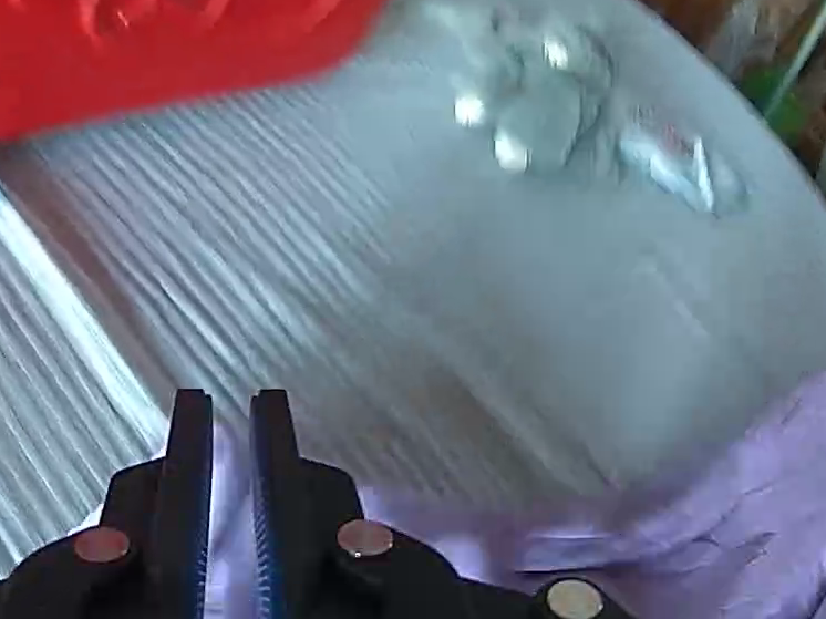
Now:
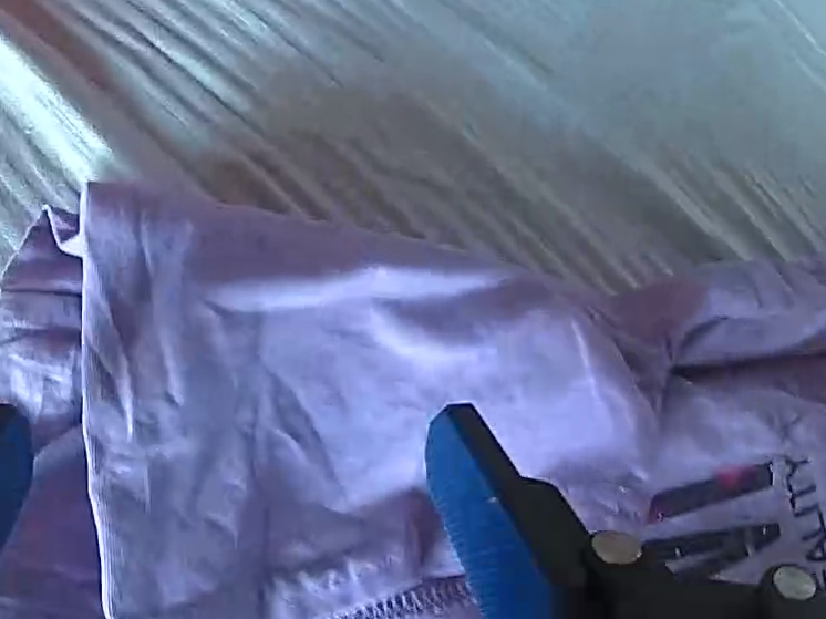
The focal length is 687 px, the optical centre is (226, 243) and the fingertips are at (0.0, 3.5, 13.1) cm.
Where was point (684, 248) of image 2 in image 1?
[523, 484]
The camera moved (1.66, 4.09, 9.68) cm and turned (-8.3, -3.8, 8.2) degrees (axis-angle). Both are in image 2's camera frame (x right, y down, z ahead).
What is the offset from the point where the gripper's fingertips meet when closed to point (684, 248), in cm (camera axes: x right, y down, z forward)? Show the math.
In image 1: (523, 484)
Lens distortion: too large to triangulate
Depth ≈ 19.5 cm
Right of the camera ≈ 15.5 cm
Down from the camera ≈ 0.2 cm
Offset = (right, down, depth) - fingertips = (15.5, 0.2, 19.5) - (0.0, 3.5, 13.1) = (15.5, -3.3, 6.4) cm
If I closed now, would that point be between the fingertips? no
